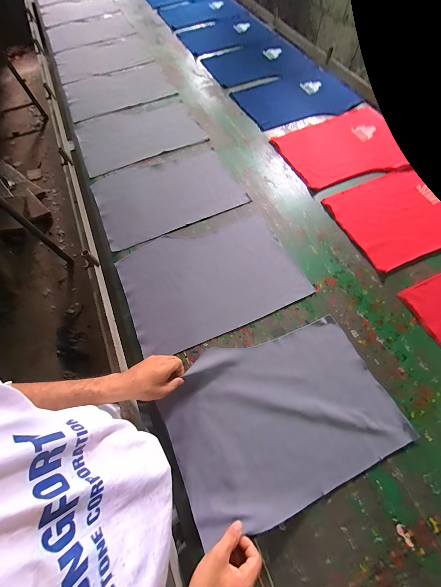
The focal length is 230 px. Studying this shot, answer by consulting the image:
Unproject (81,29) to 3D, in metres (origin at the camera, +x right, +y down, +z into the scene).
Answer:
(-0.811, -1.543, 1.326)

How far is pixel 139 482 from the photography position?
0.31m

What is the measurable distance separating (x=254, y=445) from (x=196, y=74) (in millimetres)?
1517

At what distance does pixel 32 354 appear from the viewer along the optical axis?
141.5cm

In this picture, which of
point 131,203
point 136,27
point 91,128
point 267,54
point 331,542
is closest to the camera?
point 331,542

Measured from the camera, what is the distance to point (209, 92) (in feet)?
3.39

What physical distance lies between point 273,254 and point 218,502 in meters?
0.59

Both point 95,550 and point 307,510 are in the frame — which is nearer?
point 95,550

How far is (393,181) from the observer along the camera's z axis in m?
0.76

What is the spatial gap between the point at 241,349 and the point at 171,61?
57.48 inches

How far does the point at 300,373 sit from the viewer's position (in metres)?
0.54

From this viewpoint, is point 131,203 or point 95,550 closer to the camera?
point 95,550

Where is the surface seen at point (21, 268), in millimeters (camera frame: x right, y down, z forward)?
(-1505, -190, 1719)

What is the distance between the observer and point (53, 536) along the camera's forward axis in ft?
0.66

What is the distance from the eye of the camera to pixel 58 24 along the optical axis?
4.440 feet

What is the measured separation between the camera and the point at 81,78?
1118 mm

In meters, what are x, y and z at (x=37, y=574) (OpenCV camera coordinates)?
(-0.137, 0.211, 0.170)

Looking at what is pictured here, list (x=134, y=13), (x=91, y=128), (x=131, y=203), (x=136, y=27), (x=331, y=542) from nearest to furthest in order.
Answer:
1. (x=331, y=542)
2. (x=131, y=203)
3. (x=91, y=128)
4. (x=136, y=27)
5. (x=134, y=13)

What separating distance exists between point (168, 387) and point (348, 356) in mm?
429

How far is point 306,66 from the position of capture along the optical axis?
104.3 cm

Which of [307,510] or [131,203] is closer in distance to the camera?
[307,510]

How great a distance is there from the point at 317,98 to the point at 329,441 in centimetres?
127.0

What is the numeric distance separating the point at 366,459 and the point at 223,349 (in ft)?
1.21
